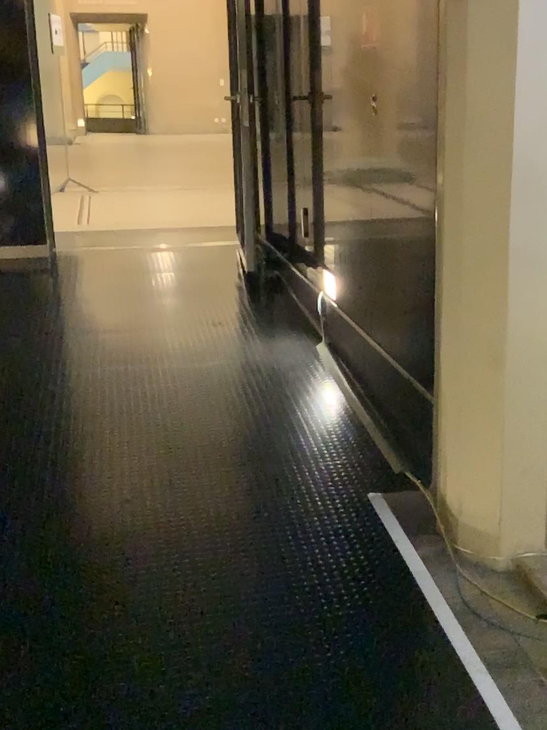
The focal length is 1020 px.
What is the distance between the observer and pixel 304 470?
3.72 m

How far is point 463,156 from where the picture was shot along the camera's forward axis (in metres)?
3.03

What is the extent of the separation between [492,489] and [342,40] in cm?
196

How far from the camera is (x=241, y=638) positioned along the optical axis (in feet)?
9.01

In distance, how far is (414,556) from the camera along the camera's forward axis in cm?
314

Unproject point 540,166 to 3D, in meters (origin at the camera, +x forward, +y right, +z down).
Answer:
(2.98, 0.79, -0.59)

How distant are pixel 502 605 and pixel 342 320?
6.51 feet

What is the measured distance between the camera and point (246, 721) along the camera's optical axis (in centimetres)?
243

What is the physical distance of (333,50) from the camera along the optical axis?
4.15 metres

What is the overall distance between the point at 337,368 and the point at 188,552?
66.7 inches

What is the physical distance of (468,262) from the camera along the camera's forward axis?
10.1ft

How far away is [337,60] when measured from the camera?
163 inches

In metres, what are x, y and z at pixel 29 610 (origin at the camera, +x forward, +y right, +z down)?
(2.91, -0.68, 0.68)

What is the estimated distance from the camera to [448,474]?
3.38 meters

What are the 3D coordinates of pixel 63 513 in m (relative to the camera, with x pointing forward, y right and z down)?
(3.45, -0.69, 0.49)
